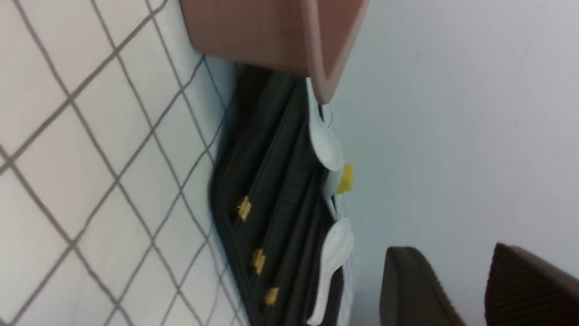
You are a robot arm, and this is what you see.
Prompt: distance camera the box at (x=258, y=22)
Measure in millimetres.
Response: 249 mm

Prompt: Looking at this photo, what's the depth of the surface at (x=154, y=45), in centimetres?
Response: 24.2 cm

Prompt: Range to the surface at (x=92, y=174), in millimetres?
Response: 197 mm

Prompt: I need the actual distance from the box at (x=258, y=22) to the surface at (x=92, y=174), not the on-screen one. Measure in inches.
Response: 4.7 in

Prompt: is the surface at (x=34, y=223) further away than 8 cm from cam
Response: Yes

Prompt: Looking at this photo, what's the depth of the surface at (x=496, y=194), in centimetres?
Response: 73.7 cm

